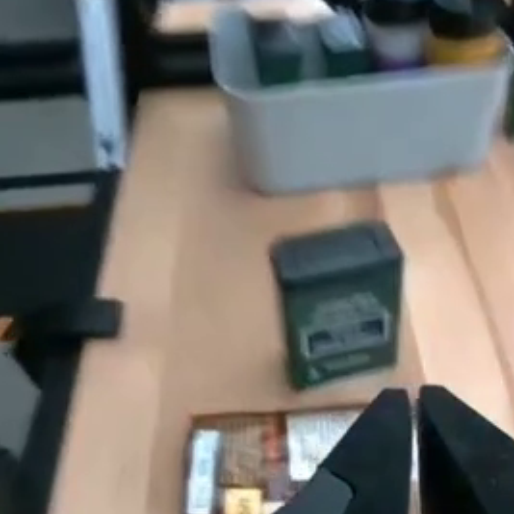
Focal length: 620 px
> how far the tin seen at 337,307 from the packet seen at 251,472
My estimate is 8.4 cm.
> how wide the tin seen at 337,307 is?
Around 5.7 cm across.
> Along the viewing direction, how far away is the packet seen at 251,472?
Looks like 27.6 cm.
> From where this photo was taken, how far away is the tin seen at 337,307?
The camera is 28.7 cm from the tin seen at 337,307.
